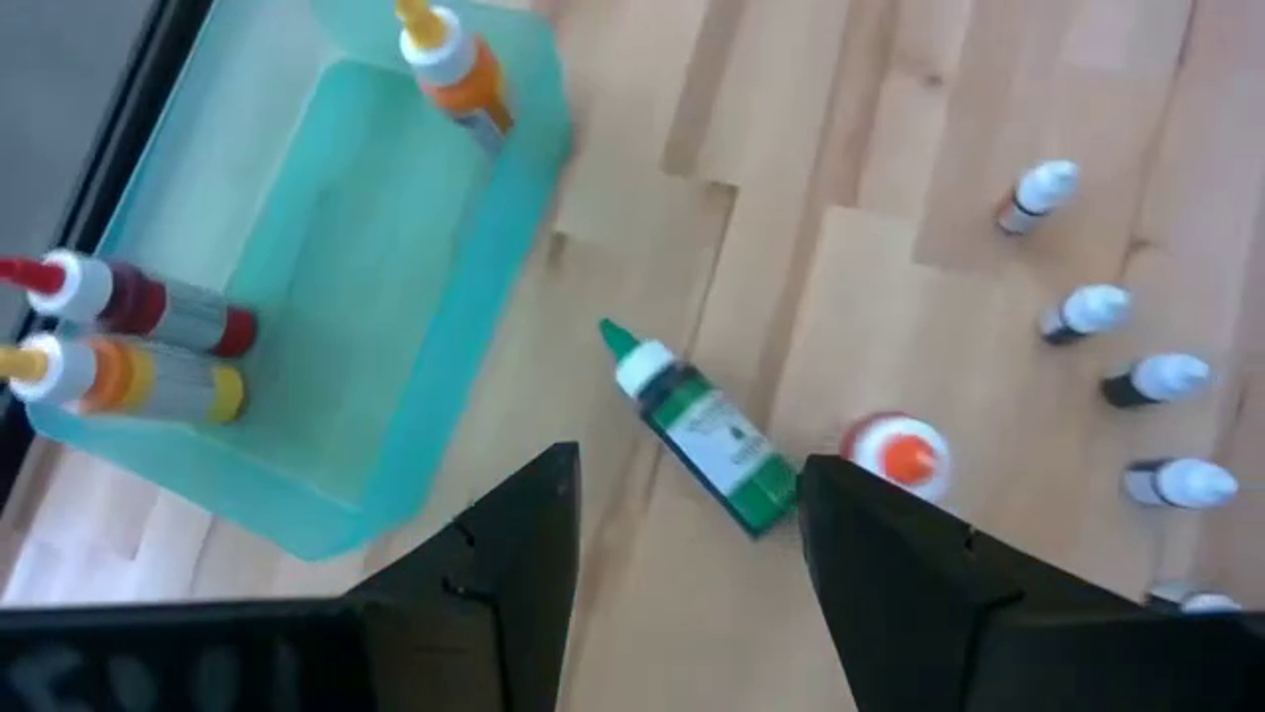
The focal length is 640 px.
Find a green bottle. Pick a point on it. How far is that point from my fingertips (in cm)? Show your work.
Where the fingertips would meet: at (697, 474), depth ≈ 11.0 cm
Green bottle: at (708, 434), depth ≈ 26.9 cm
Forward = object depth − fingertip depth = 26.9 − 11.0 = 15.9 cm
Right of the fingertips ≈ 2.0 cm
Down from the fingertips ≈ 1.1 cm
Distance = √(forward² + right² + down²) = √(15.9² + 2.0² + 1.1²) = 16.1 cm
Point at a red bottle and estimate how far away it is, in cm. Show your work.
Position in the image: (89, 289)
Edge pixels: (120, 331), (135, 267)
Apparent size = √((135 − 120)² + (331 − 267)²) = 66 px
Real size ≈ 2.9 cm
Depth = focal length × real size ÷ apparent size = 640 × 2.9 ÷ 66 = 28.1 cm
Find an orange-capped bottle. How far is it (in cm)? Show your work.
Position in the image: (445, 52)
Edge pixels: (427, 95), (481, 40)
Apparent size = √((481 − 427)² + (95 − 40)²) = 77 px
Real size ≈ 3.3 cm
Depth = focal length × real size ÷ apparent size = 640 × 3.3 ÷ 77 = 27.4 cm
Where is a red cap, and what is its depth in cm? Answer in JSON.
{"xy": [36, 275], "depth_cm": 25.7}
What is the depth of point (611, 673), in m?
0.291
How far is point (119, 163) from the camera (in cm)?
37.9
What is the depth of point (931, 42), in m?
0.315
